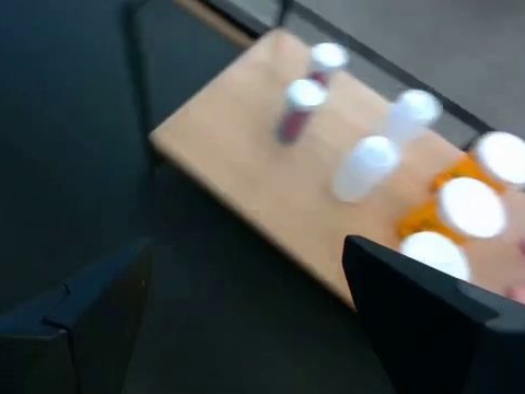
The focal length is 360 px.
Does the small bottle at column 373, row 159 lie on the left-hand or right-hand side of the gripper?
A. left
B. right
B.
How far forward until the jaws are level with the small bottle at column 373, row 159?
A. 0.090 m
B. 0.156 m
B.
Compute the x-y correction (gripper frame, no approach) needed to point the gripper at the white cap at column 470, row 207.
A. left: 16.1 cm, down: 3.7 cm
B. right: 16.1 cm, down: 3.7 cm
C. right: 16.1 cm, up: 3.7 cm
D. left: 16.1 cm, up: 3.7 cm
B.
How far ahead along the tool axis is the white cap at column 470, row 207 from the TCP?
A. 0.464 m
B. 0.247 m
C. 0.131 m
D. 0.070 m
C.
